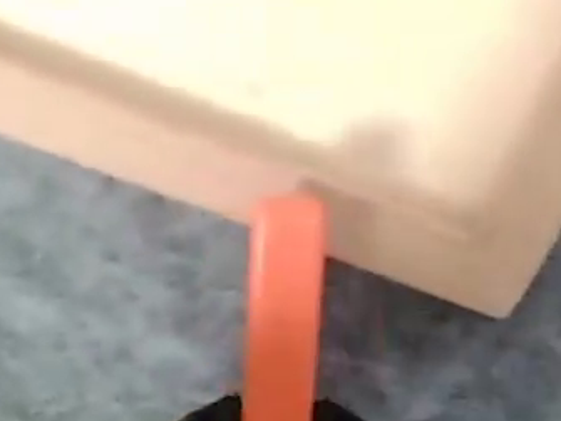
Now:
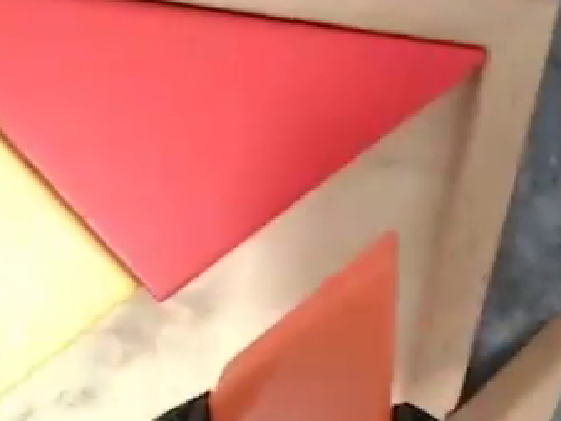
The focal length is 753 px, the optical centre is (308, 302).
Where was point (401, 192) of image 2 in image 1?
out of view
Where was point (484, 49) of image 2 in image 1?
out of view
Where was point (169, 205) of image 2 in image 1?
out of view
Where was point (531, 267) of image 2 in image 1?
out of view
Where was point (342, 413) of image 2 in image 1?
out of view
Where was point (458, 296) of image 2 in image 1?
out of view
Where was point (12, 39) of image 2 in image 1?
out of view
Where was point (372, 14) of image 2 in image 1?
out of view
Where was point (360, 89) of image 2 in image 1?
out of view
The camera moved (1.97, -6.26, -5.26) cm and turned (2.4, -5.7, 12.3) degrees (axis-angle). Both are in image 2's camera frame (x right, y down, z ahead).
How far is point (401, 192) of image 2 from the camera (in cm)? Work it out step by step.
Match in image 1: out of view, so can't triangulate
Depth by eye: about 13.3 cm
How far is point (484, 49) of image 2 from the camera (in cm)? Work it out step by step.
Match in image 1: out of view, so can't triangulate
Depth by eye: about 11.8 cm
